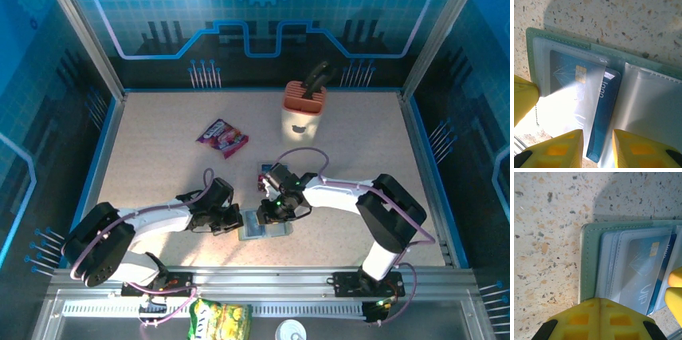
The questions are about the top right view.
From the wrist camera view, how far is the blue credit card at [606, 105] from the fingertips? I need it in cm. 2.2 cm, roughly.
